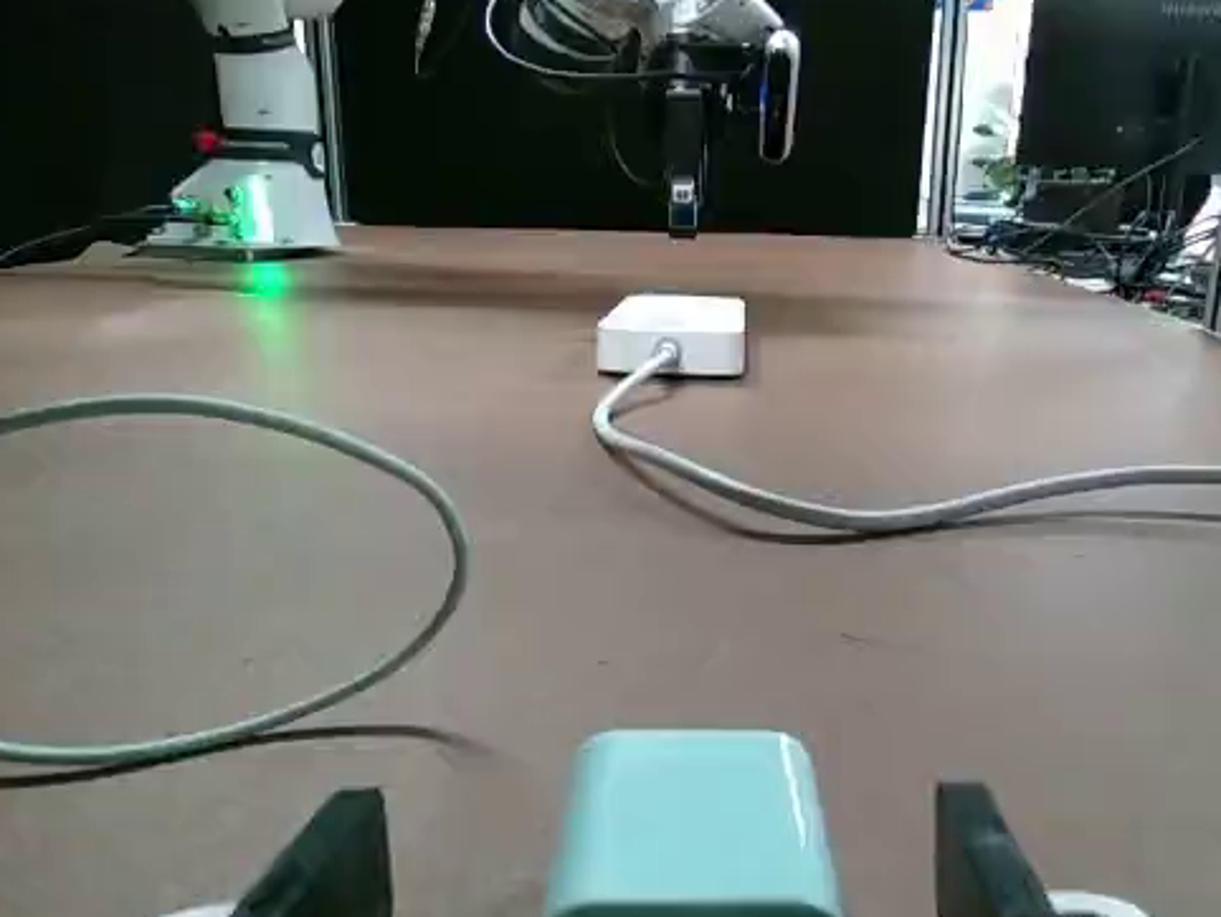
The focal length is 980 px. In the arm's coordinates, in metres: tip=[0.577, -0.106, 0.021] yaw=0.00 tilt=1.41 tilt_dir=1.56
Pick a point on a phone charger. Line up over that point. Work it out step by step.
Phone charger: at (677, 854)
Going straight down, the gripper lands at: (669, 796)
Error right in the picture ~ 0.002 m
Error up in the picture ~ -0.017 m
Picture right, in the arm's axes = (cos(yaw), sin(yaw)) = (cos(0.00), sin(0.00)) = (1.000, 0.000)
Picture up, in the arm's axes = (-sin(yaw), cos(yaw)) = (0.000, 1.000)
Move = error right * picture right + error up * picture up = 0.002 * (1.000, 0.000) + (-0.017) * (0.000, 1.000) = (0.002, -0.017) m
Target = tip + move = (0.577, -0.106) + (0.002, -0.017) = (0.579, -0.123) m
Length of the move = sqrt(0.002**2 + (-0.017)**2) = 0.017 m
Lined up already (within 0.02 m)? 0.017 < 0.02, so yes
